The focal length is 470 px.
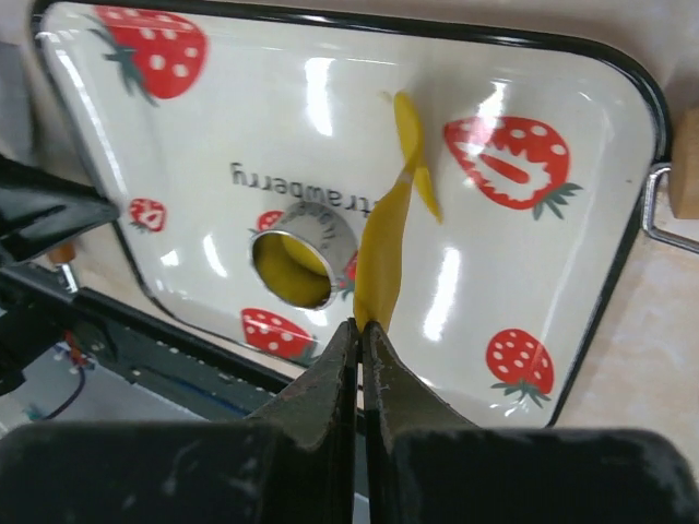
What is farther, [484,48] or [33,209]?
[33,209]

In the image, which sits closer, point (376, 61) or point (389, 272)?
point (389, 272)

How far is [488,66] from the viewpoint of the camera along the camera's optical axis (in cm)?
19.8

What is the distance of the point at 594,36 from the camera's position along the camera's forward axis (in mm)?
176

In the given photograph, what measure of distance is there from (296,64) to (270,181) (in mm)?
79

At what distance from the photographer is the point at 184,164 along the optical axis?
1.060ft

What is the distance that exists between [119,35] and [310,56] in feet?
0.418

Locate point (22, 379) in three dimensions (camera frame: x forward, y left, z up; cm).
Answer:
(54.9, 37.0, -13.3)

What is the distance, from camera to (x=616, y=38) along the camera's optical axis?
0.173 metres

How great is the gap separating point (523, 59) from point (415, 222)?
10.3cm

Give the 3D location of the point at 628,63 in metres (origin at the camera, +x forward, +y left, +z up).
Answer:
(0.172, -0.105, 0.075)

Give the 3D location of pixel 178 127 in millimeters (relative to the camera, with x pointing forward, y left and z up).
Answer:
(304, 108, 85)

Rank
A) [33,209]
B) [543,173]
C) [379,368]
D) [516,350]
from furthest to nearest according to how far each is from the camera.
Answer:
1. [33,209]
2. [516,350]
3. [543,173]
4. [379,368]

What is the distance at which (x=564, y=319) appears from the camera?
0.260 meters

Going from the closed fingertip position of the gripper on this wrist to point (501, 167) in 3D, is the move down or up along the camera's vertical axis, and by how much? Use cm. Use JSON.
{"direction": "up", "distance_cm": 6.7}

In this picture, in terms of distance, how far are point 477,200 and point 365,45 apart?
9.3cm

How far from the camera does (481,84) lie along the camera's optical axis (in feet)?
0.671

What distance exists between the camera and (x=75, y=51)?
303mm

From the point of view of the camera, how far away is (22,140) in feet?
1.275

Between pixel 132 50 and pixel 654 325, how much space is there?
0.330 metres

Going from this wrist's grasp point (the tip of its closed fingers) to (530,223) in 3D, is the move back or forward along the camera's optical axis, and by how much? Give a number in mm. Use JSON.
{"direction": "forward", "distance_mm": 85}

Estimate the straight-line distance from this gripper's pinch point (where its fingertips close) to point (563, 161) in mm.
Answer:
128

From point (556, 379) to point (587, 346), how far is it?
38 millimetres

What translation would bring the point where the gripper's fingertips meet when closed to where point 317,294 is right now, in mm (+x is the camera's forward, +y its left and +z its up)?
(159, 25, 1)

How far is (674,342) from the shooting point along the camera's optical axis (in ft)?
0.780

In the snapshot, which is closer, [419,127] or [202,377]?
[419,127]

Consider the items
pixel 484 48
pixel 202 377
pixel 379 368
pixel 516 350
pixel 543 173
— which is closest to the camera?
pixel 379 368
